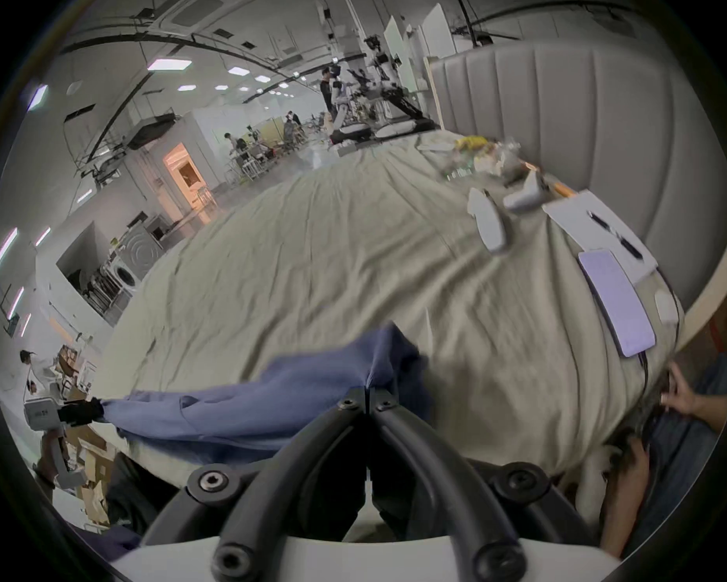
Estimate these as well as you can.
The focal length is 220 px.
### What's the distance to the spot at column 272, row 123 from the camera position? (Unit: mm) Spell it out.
Four thousand nine hundred six millimetres.

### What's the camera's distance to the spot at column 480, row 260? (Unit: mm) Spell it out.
Two hundred seventy-seven millimetres.

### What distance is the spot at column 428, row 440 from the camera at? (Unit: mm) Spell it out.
Sixty-one millimetres.

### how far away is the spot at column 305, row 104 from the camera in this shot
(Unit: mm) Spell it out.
Four thousand seven hundred fifty-two millimetres.

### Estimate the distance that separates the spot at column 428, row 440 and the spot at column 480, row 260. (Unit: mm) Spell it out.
Two hundred seventy-three millimetres.

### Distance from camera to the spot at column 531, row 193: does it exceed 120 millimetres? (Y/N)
Y.

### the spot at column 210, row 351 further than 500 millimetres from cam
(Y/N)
N.

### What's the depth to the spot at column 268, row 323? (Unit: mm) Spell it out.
Three hundred seventeen millimetres.

